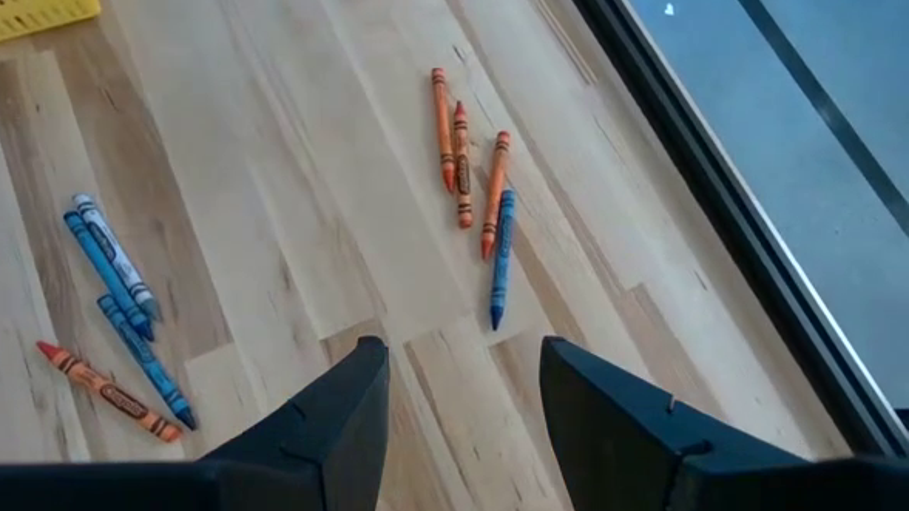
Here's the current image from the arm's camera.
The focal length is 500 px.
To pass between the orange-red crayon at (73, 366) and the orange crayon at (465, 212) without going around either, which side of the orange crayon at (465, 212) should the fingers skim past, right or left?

left

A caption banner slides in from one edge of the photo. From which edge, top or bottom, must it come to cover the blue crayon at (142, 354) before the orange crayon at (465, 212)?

bottom

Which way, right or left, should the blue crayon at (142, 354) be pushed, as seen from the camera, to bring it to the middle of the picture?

right

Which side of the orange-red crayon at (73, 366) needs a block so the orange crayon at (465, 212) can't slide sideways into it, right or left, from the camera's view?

right

